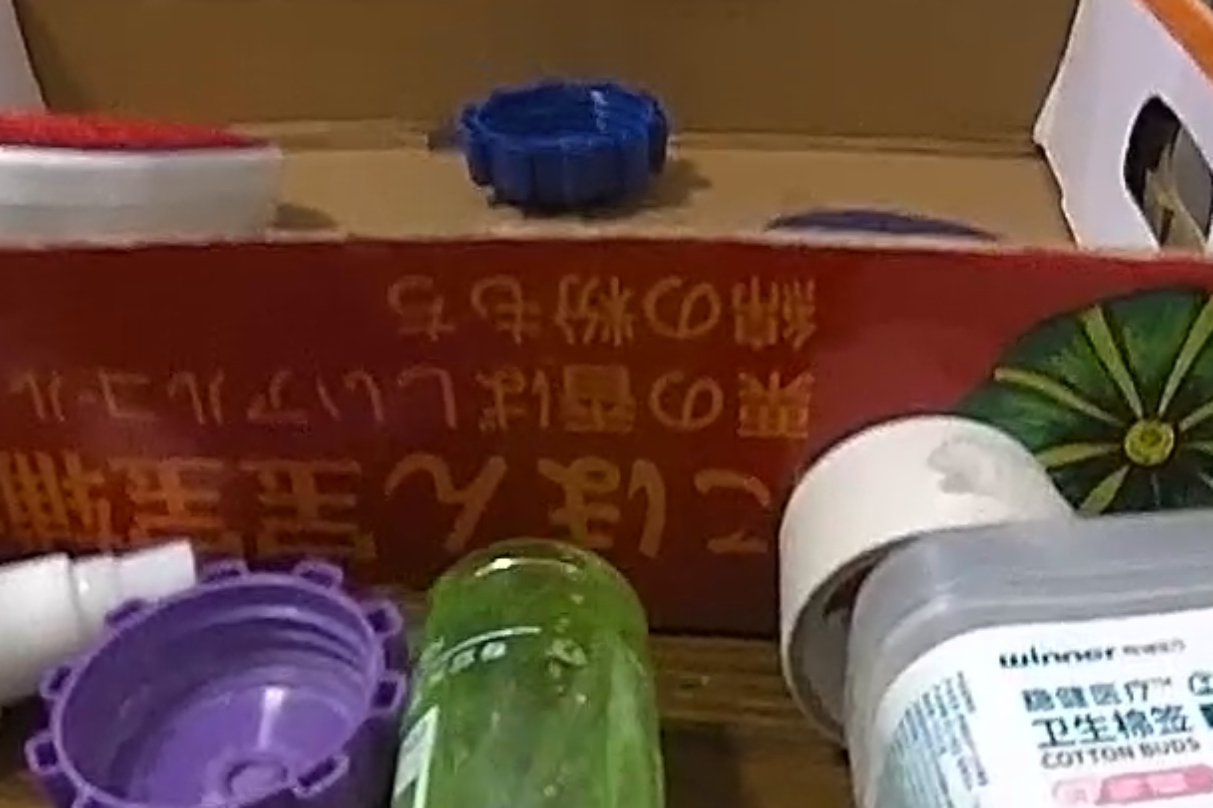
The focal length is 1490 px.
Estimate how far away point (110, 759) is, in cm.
19.8
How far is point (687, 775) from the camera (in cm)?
20.9
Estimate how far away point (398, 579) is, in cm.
23.4
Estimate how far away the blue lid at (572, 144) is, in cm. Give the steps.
Physical size ≈ 5.1 cm
Edges: (463, 152), (666, 138)
Apparent size = √((666 − 463)² + (152 − 138)²) = 203 px
Depth = focal length × physical size / apparent size = 1490 × 5.1 / 203 = 37.4 cm
